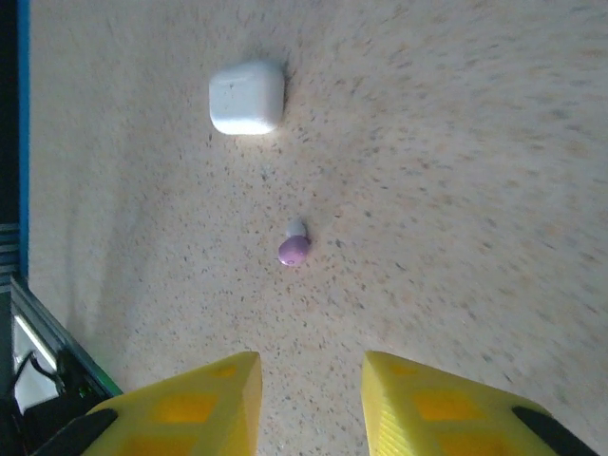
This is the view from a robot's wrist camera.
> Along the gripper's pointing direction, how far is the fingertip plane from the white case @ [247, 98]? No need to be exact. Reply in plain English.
172 mm more.
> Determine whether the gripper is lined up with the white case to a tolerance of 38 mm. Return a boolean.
False
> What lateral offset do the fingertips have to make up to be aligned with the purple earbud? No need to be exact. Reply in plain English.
9 mm to the left, roughly.
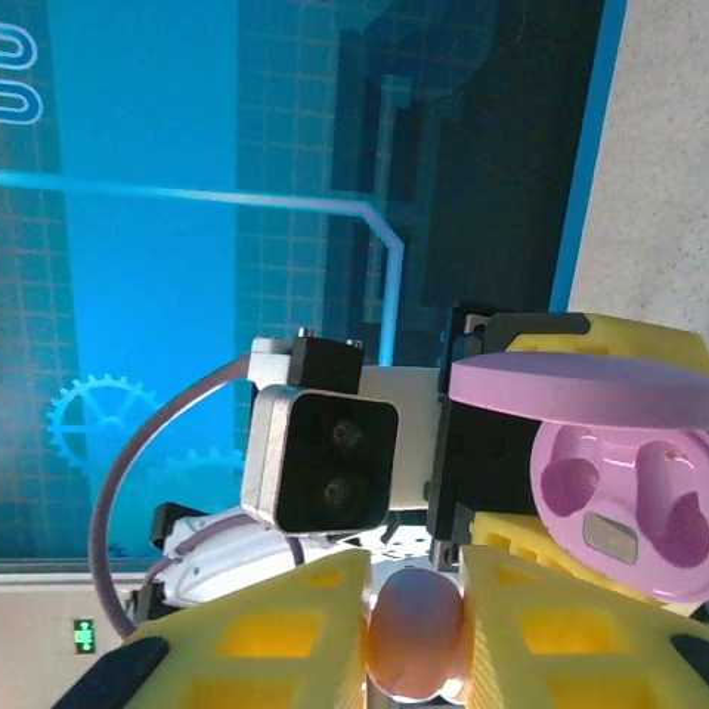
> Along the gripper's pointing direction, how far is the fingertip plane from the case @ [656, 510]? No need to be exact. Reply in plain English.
27 mm more.
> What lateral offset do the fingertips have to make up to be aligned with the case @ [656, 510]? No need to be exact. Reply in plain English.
51 mm to the right, roughly.
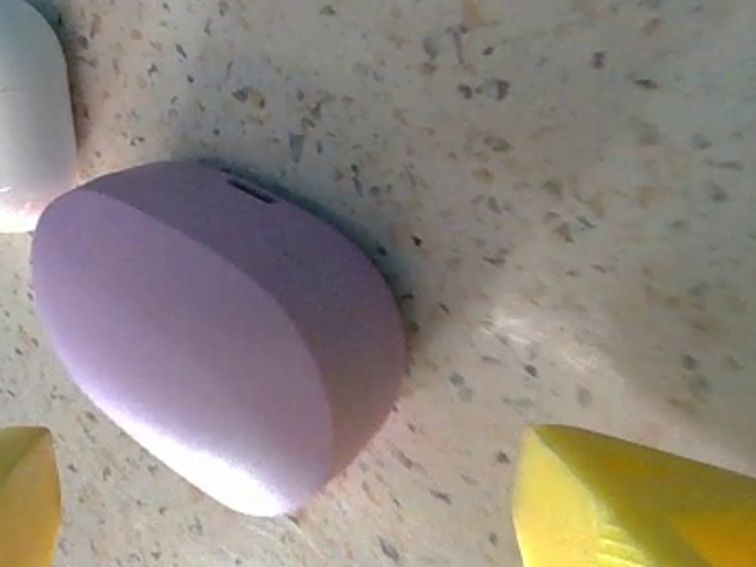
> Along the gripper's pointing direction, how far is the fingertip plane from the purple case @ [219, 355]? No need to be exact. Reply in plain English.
17 mm more.
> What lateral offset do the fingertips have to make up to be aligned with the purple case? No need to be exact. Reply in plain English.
9 mm to the left, roughly.
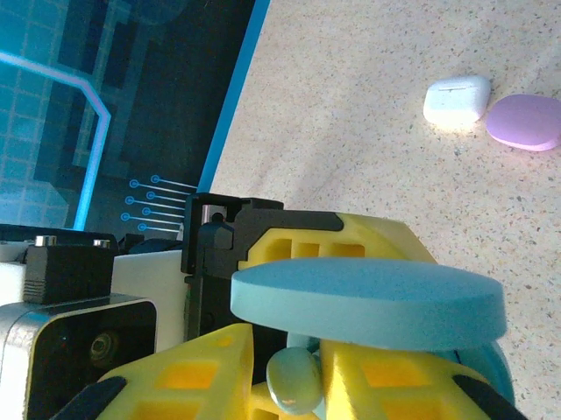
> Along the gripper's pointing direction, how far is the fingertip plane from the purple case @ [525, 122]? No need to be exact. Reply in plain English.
212 mm more.
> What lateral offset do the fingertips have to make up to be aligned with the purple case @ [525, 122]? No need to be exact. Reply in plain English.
195 mm to the right, roughly.
